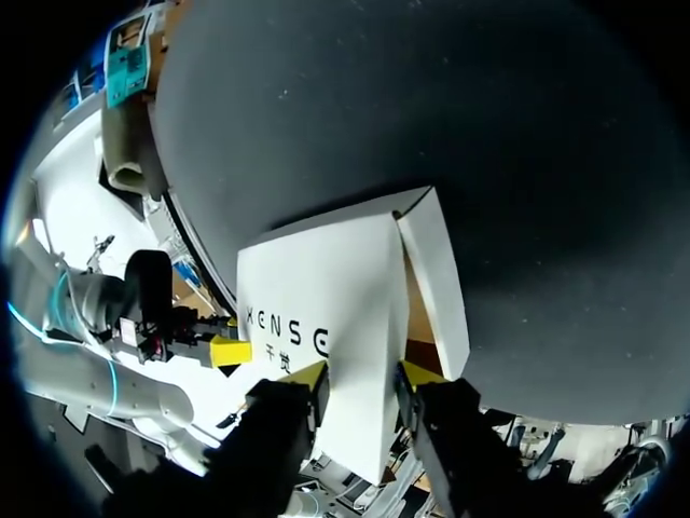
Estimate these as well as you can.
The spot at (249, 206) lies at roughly 238 millimetres from the camera.
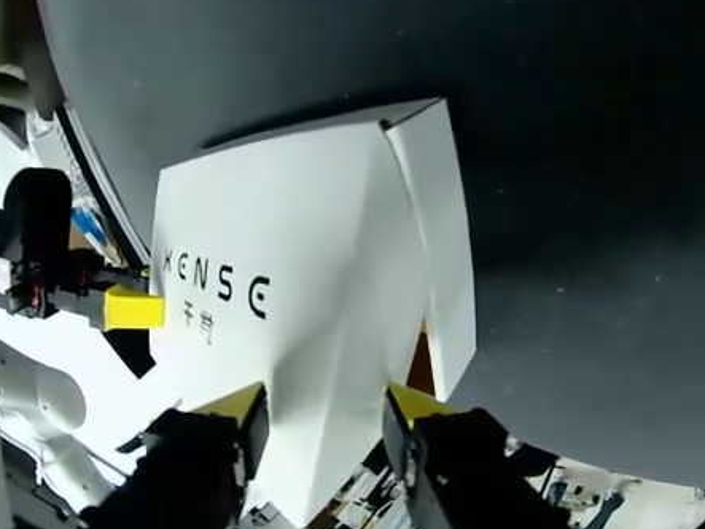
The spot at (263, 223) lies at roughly 124 millimetres from the camera.
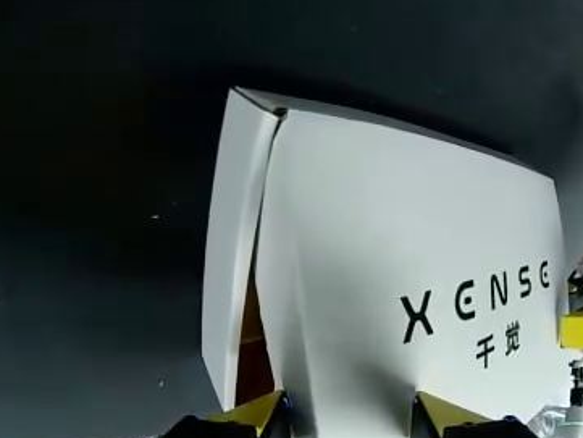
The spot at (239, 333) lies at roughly 126 millimetres from the camera.
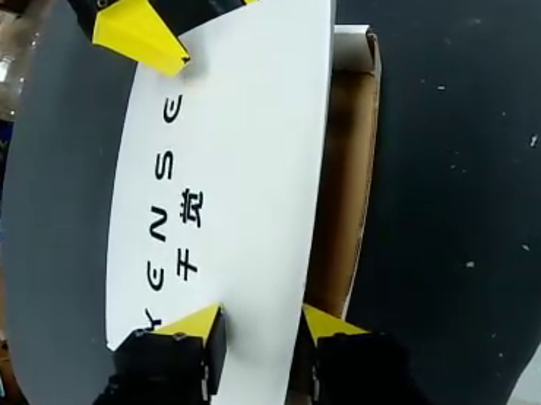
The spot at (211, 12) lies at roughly 192 millimetres from the camera.
